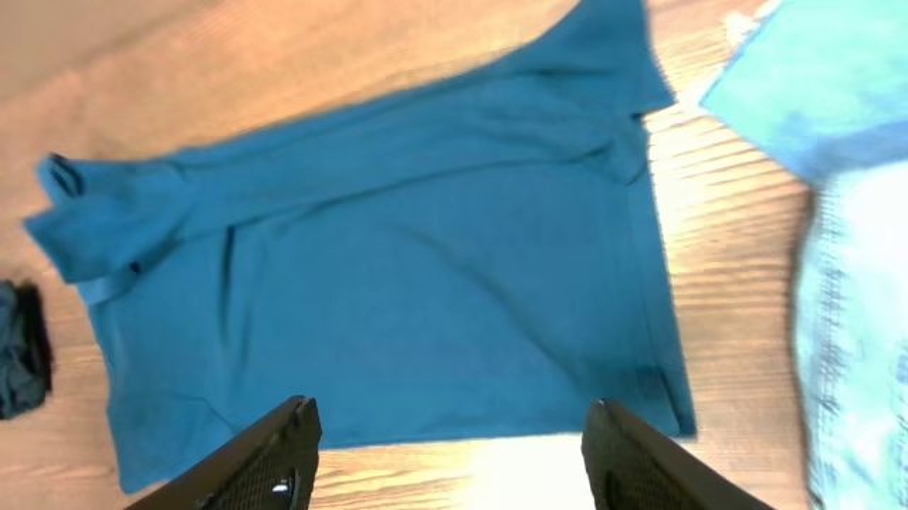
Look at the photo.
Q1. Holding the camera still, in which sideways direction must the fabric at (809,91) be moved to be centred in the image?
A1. Left

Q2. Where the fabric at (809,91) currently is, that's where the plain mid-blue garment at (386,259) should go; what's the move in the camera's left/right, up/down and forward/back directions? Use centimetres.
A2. 31.7 centimeters to the right, 12.2 centimeters up, 12.8 centimeters back

